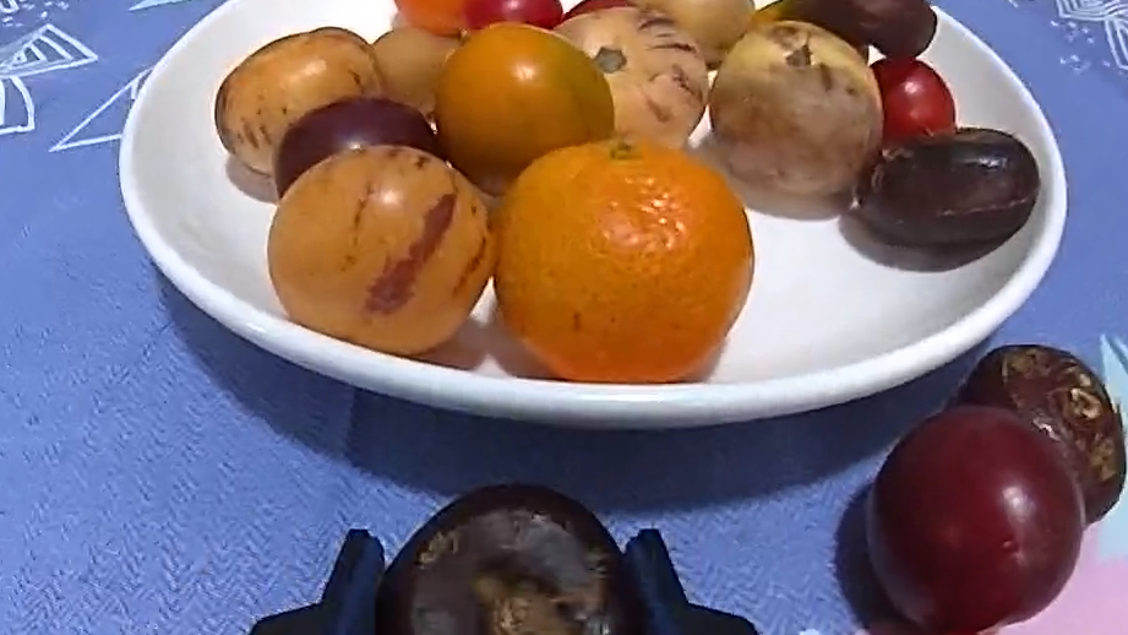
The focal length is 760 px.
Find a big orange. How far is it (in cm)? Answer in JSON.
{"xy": [621, 261], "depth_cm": 11.6}
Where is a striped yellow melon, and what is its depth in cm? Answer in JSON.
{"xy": [379, 245], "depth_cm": 11.2}
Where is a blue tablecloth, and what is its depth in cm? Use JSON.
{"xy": [21, 517], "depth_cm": 14.0}
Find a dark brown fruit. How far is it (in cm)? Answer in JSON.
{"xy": [508, 617], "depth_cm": 10.0}
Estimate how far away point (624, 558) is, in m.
0.11
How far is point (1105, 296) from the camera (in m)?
0.17
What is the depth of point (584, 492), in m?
0.14
